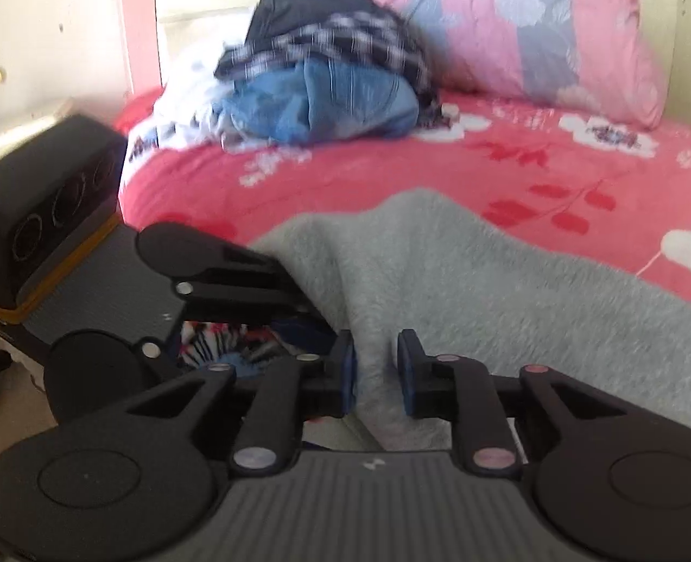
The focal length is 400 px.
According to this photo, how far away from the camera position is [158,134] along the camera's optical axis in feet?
2.068

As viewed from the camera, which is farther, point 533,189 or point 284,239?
point 533,189

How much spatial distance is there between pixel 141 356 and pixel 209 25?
3.934ft

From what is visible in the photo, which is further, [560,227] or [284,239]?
[560,227]

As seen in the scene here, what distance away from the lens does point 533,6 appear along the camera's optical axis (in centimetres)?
69.3

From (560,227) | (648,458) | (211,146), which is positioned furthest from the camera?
(211,146)

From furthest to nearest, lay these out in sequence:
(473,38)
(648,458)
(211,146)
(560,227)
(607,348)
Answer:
(473,38), (211,146), (560,227), (607,348), (648,458)

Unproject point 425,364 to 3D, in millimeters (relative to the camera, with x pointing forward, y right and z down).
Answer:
(100, 20, 21)

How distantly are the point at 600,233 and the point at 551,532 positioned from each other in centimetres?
43.0

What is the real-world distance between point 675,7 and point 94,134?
97.21 inches

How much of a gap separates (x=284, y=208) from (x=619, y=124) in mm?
848

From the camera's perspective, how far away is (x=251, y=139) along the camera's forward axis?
0.574 m

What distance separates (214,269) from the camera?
0.689 feet

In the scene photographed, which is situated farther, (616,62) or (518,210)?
(616,62)

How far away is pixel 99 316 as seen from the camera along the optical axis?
0.152 m

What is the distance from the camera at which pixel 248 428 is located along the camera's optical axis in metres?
0.068

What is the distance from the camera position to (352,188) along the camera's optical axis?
467mm

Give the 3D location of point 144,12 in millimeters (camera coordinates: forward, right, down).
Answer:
(879, -610, -761)

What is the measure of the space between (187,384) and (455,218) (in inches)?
10.56

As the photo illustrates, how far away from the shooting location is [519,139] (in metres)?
0.630

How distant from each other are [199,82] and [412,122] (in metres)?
0.376

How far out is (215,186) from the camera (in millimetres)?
469

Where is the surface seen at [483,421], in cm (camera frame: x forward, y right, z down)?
(6.8, 2.5, 2.6)
